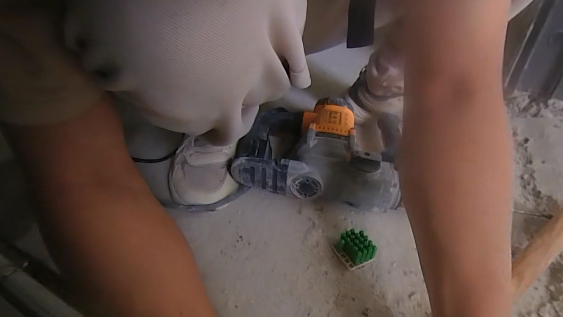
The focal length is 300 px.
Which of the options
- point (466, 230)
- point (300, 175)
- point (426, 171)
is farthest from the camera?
point (300, 175)

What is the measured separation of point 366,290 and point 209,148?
30.6 centimetres

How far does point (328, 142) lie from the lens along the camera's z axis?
18.13 inches

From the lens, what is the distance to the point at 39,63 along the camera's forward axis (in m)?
0.185

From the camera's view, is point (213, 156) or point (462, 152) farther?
point (213, 156)

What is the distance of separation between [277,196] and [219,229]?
0.347ft

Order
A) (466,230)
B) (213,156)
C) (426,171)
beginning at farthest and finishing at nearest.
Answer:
(213,156)
(426,171)
(466,230)

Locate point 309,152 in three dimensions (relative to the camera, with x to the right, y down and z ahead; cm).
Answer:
(4.3, -1.0, 45.1)

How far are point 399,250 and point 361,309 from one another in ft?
0.344

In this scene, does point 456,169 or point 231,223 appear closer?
point 456,169

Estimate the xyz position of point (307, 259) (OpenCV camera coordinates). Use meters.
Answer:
(0.034, 0.132, 0.390)

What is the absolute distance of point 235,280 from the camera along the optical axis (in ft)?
1.201

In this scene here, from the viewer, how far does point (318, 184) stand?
42.3cm

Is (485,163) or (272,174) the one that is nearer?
(485,163)

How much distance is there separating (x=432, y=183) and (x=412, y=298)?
0.164 meters

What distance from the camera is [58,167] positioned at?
0.231 meters

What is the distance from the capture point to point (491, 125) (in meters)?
0.249

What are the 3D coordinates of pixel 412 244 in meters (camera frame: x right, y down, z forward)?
(0.180, 0.118, 0.408)

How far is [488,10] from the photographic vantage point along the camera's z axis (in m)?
0.225

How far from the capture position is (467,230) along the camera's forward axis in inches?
9.41

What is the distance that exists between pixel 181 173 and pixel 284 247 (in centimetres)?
19.8

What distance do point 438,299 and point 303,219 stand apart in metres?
0.225

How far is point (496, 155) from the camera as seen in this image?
244 millimetres
